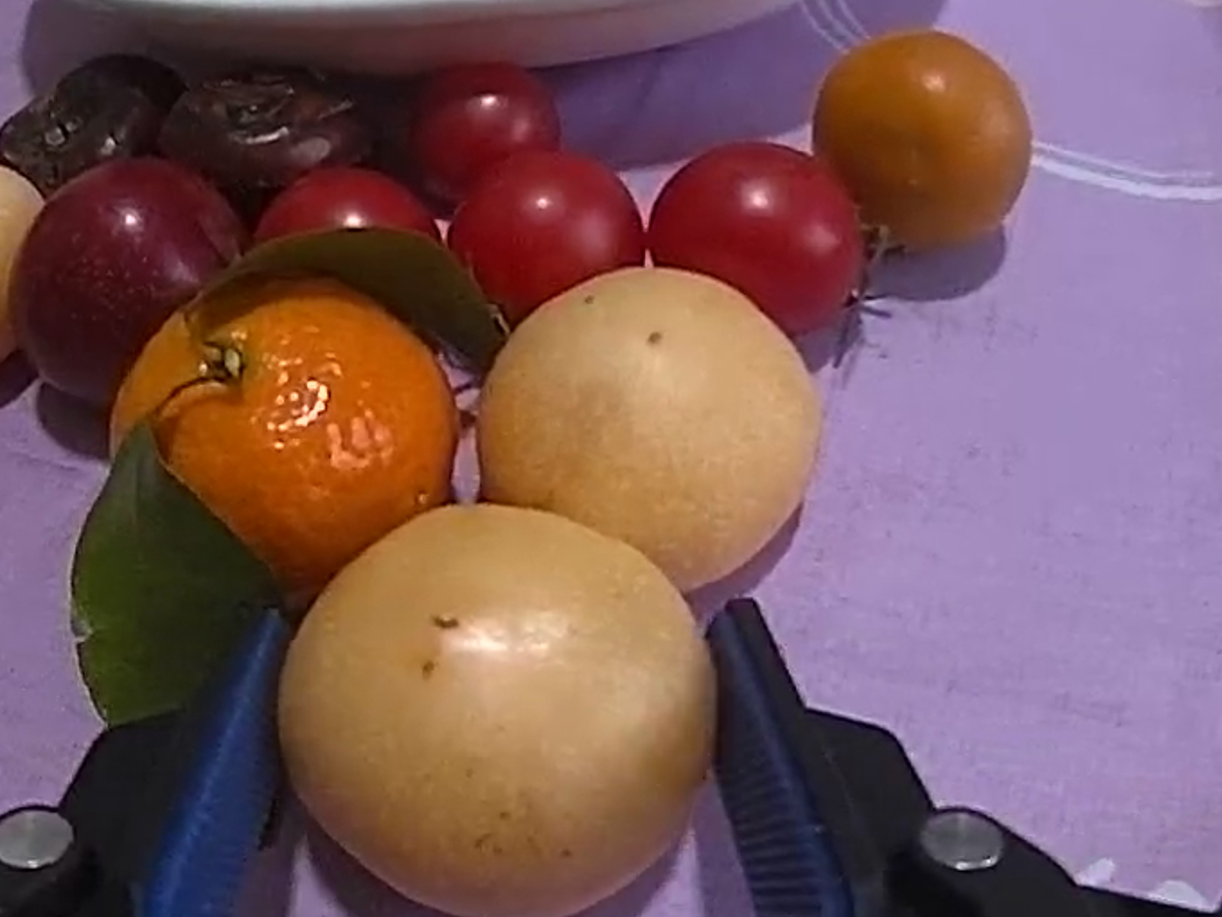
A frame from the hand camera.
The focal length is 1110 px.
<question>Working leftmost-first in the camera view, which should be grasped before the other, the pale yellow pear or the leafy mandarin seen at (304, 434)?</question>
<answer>the leafy mandarin</answer>
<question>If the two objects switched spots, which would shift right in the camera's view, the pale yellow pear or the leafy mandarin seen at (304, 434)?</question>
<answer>the leafy mandarin</answer>
